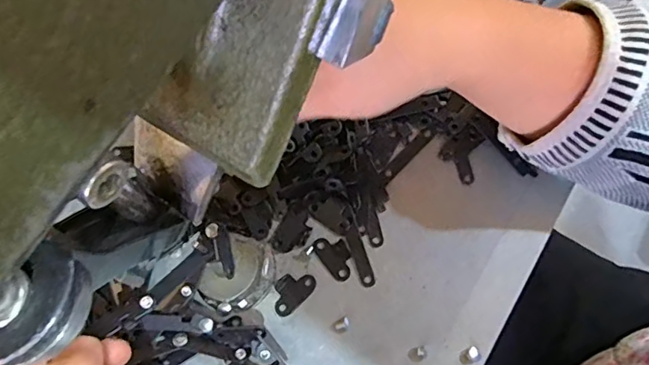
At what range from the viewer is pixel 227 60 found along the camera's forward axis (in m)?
0.143

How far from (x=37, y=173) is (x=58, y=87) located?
0.55 inches

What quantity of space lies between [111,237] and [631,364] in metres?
0.360

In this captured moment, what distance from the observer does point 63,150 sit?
79 mm

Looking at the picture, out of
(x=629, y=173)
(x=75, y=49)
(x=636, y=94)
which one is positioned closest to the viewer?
(x=75, y=49)

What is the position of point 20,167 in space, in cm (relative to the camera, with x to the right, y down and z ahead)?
(-4.2, -0.2, 7.3)

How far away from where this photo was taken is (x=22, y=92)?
0.067 meters

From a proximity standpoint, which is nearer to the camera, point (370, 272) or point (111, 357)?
point (111, 357)

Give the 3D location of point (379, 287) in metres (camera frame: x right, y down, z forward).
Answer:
(0.032, 0.062, 0.311)

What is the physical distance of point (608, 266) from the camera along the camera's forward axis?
0.491 metres

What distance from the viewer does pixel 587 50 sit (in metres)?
0.248

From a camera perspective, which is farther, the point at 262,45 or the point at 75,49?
the point at 262,45

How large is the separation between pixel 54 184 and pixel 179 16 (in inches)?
1.31

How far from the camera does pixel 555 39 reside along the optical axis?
0.822 ft

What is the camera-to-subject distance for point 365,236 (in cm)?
31.8

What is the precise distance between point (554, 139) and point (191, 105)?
0.192m

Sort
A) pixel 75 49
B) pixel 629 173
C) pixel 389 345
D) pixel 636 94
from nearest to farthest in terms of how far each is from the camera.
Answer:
pixel 75 49 → pixel 636 94 → pixel 629 173 → pixel 389 345

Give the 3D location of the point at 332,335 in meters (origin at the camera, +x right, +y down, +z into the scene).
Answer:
(0.005, 0.088, 0.304)

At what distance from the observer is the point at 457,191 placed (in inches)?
12.84

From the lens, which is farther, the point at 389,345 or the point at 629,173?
the point at 389,345

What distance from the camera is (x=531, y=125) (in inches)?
11.12

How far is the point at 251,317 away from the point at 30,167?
24.8 cm

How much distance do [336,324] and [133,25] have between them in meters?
0.251
